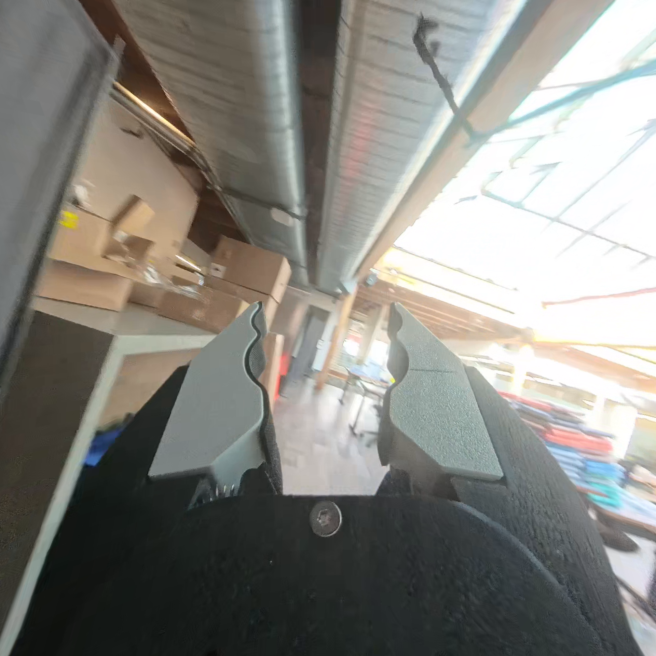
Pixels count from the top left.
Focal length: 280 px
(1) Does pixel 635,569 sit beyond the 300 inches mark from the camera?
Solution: No
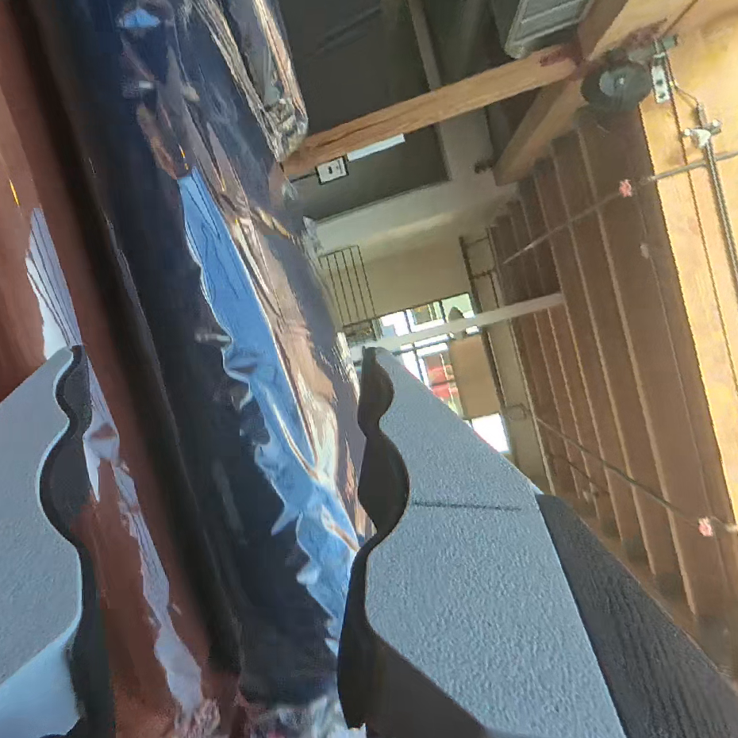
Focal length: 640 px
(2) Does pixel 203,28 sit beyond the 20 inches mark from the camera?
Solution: No
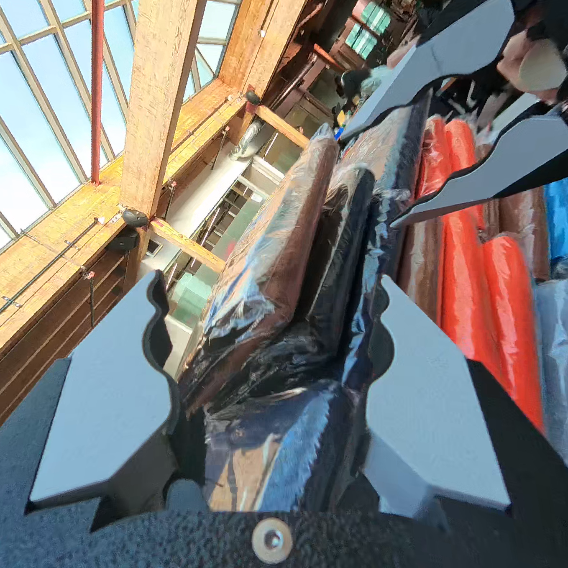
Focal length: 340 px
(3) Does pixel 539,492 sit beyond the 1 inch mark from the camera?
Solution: Yes
